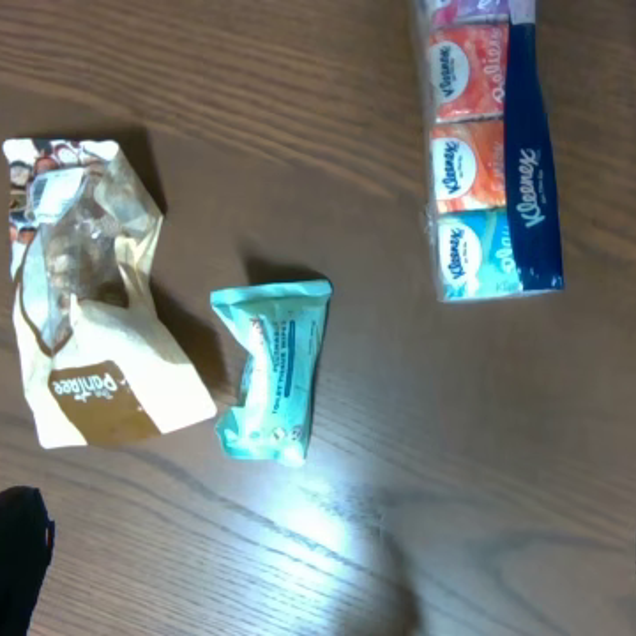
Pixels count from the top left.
Is the robot's tool lined up with the plastic packet seen at (490, 166), allowing 4.7 centimetres of error? True or false?
False.
Is the snack bag seen at (110, 377) sitting left or right of the fingertips?
It's left for the snack bag seen at (110, 377).
left or right of the gripper, the small teal soft packet seen at (271, 315)?
From what I can see, left.
Estimate how much forward motion is left before the fingertips draw even with the snack bag seen at (110, 377).
Approx. 25.3 centimetres.
